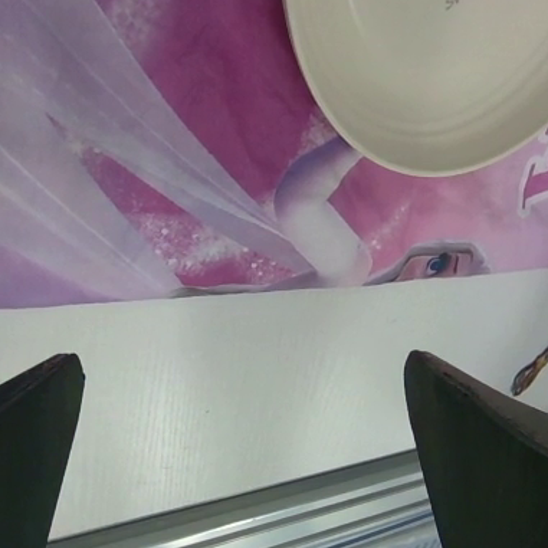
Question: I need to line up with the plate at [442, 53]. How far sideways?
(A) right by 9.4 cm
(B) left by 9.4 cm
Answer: (A)

